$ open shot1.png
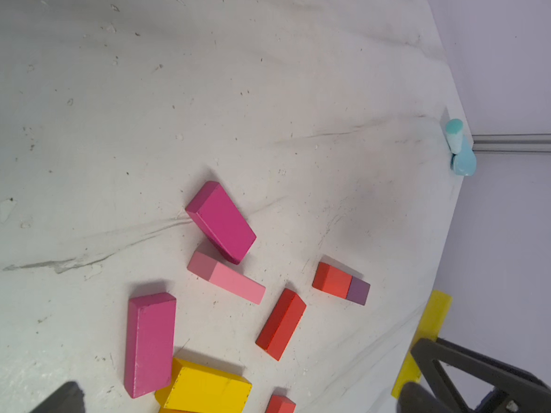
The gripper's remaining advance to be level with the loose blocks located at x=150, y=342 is 9 centimeters.
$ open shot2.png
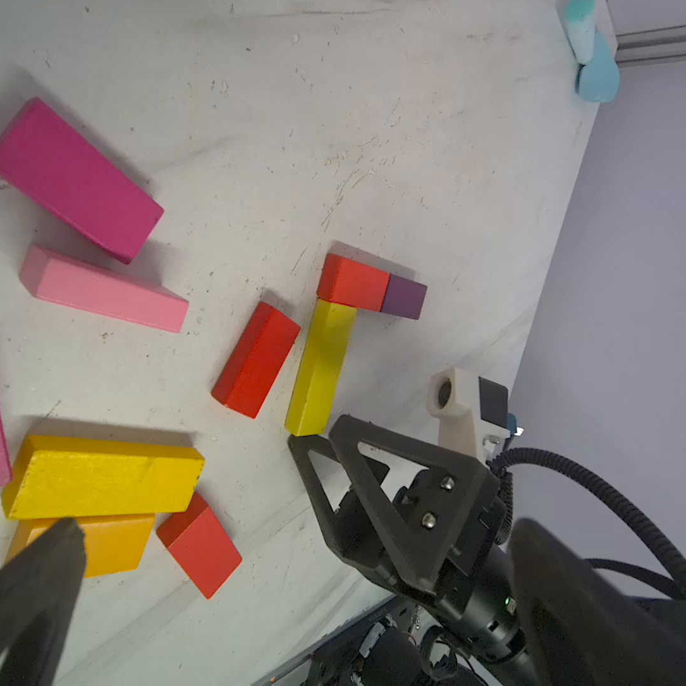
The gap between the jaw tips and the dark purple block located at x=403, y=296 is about 27 centimeters.
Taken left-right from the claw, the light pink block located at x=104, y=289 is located 8 centimeters left.
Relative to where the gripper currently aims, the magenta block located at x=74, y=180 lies 9 centimeters left and 5 centimeters up.
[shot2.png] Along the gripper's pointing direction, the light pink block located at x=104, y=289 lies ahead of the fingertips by 9 centimeters.
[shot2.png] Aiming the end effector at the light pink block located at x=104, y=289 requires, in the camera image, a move up.
